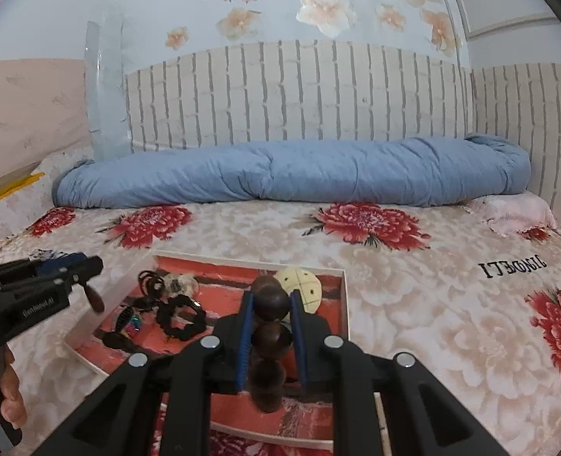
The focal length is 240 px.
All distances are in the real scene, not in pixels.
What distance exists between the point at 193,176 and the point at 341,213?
1.459 ft

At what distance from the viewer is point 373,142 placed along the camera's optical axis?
2.498 ft

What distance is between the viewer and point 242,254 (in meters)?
0.434

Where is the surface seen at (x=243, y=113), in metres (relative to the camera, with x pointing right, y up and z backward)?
(-0.162, 0.520, -0.990)

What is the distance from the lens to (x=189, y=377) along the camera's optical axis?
0.055 meters

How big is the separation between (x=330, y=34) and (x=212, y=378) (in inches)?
47.53

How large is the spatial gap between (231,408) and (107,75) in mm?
1550

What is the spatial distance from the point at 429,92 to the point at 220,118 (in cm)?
102.7

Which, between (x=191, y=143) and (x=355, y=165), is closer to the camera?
(x=355, y=165)

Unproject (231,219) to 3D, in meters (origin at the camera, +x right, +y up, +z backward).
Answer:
(-0.122, 0.021, -0.584)

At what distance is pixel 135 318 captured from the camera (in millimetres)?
252

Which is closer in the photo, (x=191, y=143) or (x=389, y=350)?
(x=389, y=350)

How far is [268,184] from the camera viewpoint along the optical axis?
666 mm

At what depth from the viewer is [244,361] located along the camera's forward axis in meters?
0.070

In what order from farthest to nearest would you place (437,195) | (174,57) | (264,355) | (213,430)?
(174,57) → (437,195) → (213,430) → (264,355)

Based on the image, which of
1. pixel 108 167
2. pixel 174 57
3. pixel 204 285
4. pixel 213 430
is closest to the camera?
pixel 213 430

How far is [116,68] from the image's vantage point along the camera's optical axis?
859mm

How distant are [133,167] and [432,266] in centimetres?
94.2

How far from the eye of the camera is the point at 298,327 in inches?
3.41

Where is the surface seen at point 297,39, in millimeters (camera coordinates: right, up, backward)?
(88, 847, -824)

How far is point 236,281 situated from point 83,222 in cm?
68.4

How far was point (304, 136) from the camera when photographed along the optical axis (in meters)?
1.019

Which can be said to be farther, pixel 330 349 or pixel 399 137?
pixel 399 137
